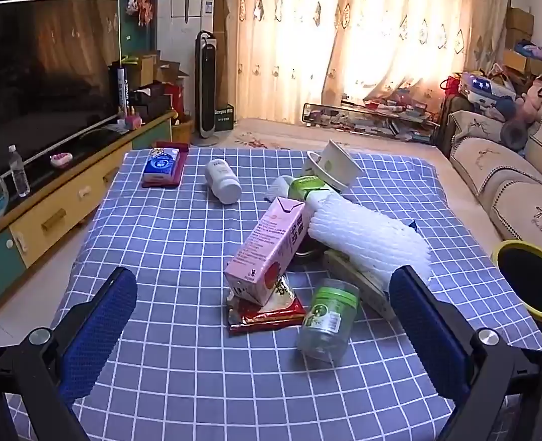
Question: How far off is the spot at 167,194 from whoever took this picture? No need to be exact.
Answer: 53 cm

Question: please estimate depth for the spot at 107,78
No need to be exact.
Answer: 169 cm

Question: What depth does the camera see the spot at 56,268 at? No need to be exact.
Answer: 127 cm

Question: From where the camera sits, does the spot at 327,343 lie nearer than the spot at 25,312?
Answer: Yes

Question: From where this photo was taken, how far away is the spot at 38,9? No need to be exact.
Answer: 95 cm

